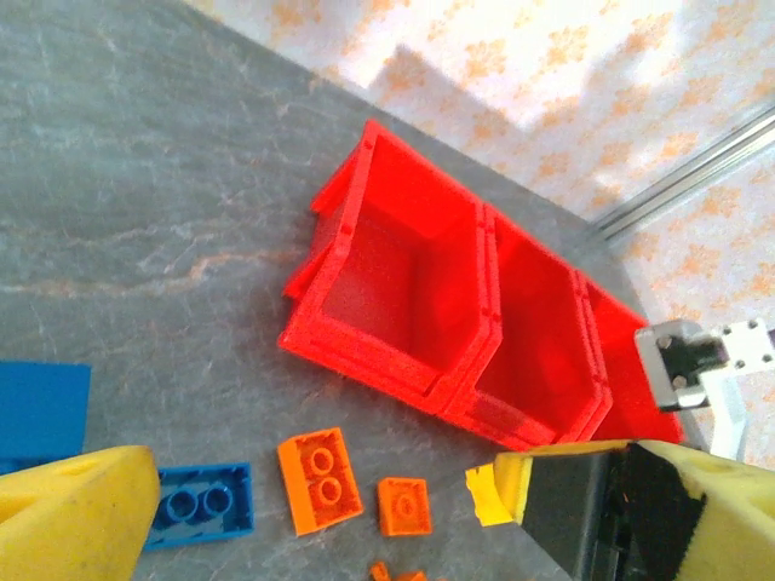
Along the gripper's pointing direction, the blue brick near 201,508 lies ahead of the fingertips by 7.9 centimetres.
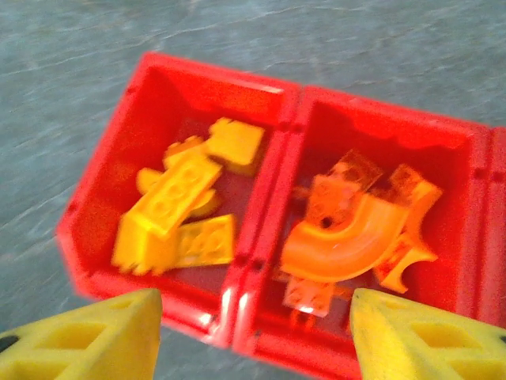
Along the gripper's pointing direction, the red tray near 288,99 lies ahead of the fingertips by 14.2 centimetres.
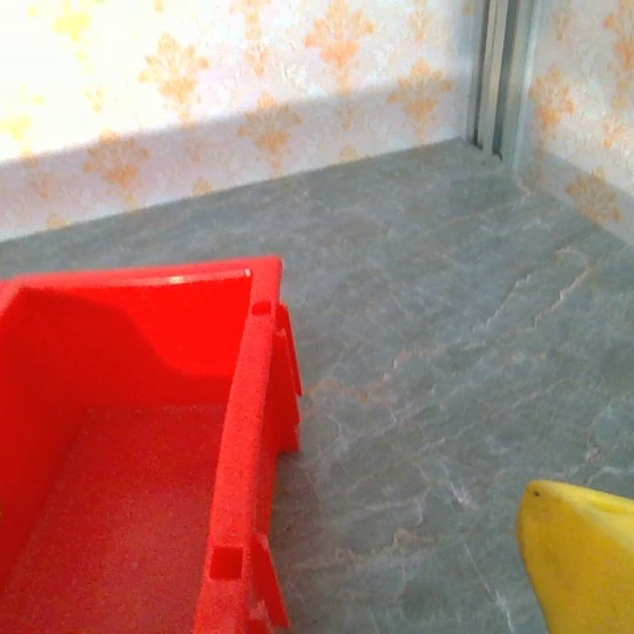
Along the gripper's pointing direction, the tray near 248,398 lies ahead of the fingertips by 5.4 centimetres.
